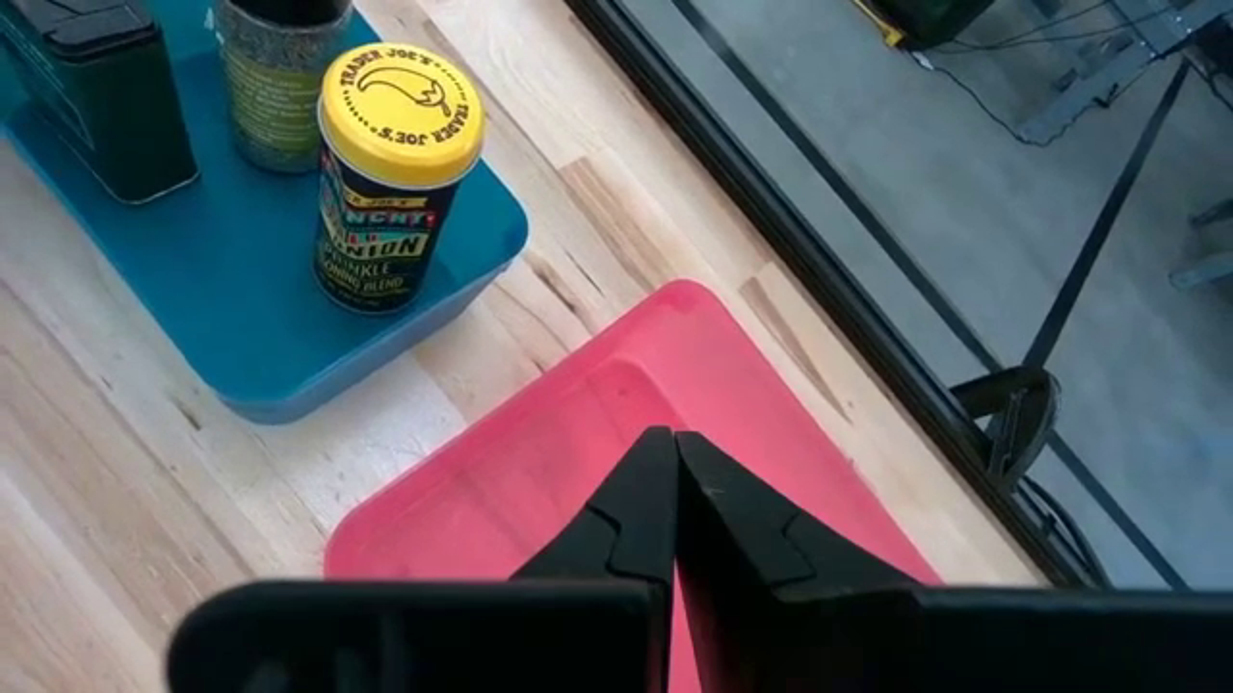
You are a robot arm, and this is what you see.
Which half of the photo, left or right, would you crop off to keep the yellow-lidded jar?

right

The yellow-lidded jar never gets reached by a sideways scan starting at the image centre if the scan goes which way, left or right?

right

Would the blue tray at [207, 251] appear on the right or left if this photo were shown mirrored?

right

